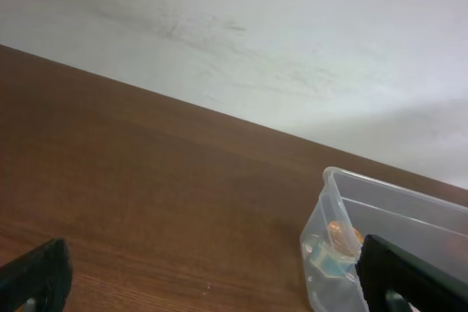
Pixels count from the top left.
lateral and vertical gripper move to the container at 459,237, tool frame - 28.8 centimeters right; 18.1 centimeters down
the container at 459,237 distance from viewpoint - 35.2 centimeters
